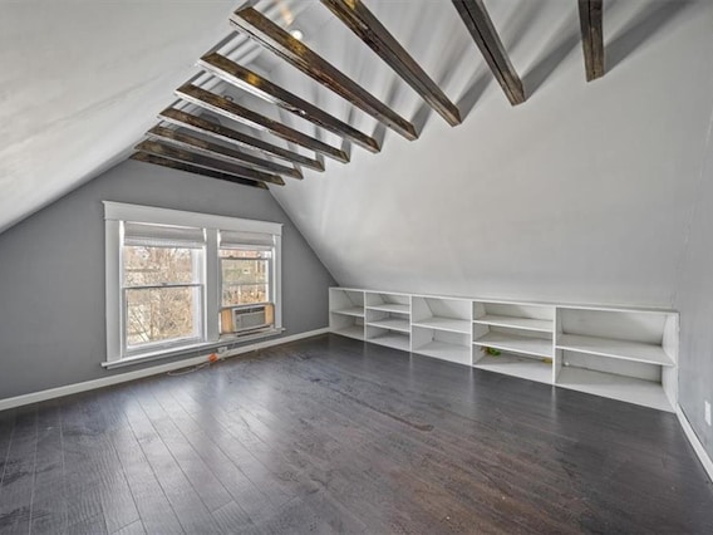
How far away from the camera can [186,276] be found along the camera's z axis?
3.85m

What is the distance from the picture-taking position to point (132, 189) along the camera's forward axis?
11.0 feet

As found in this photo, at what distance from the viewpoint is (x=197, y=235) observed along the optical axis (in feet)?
12.5

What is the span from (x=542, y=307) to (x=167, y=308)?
4.58m

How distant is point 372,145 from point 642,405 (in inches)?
134

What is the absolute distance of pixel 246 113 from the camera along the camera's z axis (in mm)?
2360

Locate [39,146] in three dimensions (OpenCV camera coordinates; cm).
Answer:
(-150, -57, 139)

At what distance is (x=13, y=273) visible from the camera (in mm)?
2686

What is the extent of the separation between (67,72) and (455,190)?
2.81 meters

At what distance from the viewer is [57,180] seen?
215cm

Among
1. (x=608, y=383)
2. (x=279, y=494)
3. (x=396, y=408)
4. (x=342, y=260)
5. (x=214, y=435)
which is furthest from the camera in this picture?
(x=342, y=260)

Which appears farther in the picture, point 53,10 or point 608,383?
point 608,383

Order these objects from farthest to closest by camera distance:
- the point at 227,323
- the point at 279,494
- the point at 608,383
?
the point at 227,323 > the point at 608,383 > the point at 279,494

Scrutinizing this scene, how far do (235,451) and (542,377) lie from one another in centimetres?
322

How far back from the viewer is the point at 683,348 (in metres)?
2.72

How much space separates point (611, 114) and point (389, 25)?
157 centimetres

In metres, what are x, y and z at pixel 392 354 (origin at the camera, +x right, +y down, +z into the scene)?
(0.49, 1.24, 4.48)

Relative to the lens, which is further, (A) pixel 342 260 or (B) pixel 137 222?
(A) pixel 342 260

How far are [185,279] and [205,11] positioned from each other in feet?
10.8

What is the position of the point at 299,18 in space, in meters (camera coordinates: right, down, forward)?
(-0.45, -1.92, 2.38)

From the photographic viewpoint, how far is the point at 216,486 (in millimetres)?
1820

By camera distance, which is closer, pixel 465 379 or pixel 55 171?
pixel 55 171

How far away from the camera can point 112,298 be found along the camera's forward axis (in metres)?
3.20
